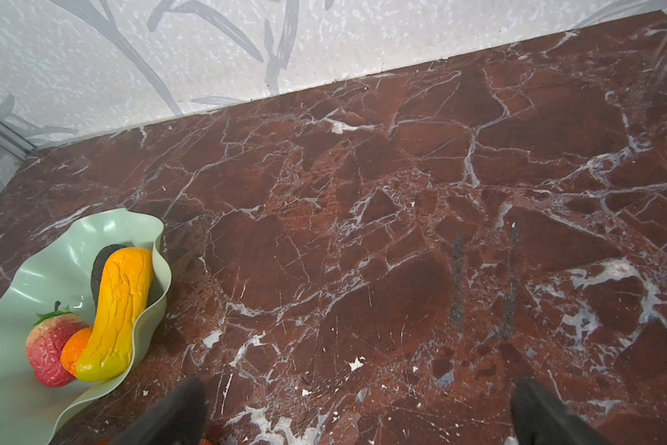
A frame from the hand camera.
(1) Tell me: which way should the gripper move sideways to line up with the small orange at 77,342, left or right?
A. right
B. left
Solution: B
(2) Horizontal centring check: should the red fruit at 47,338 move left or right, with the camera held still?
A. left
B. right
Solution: B
